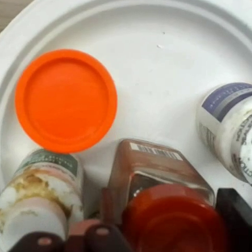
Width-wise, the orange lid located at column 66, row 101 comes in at 5.1 cm.
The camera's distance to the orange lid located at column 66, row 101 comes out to 18.9 cm.
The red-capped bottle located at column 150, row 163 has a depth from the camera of 19.1 cm.
